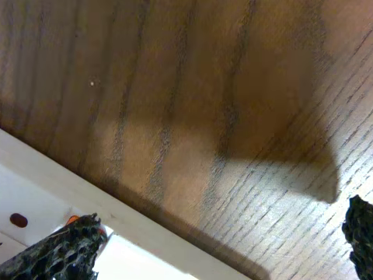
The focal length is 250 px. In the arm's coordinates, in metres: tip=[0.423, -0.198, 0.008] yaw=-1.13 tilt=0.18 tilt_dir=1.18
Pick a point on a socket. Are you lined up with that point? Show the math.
Socket: pixel (33, 206)
Going straight down, the gripper lands at: (214, 207)
Error right in the picture: about -0.068 m
Error up in the picture: about 0.008 m
Picture right, in the arm's axes = (cos(yaw), sin(yaw)) = (cos(-1.13), sin(-1.13)) = (0.427, -0.904)
Picture up, in the arm's axes = (-sin(yaw), cos(yaw)) = (0.904, 0.427)
Move = error right * picture right + error up * picture up = -0.068 * (0.427, -0.904) + 0.008 * (0.904, 0.427) = (-0.022, 0.065) m
Target = tip + move = (0.423, -0.198) + (-0.022, 0.065) = (0.401, -0.133) m
Distance to move = sqrt((-0.022)^2 + 0.065^2) = 0.069 m
Lined up (within 0.02 m)? 0.069 >= 0.02, so no
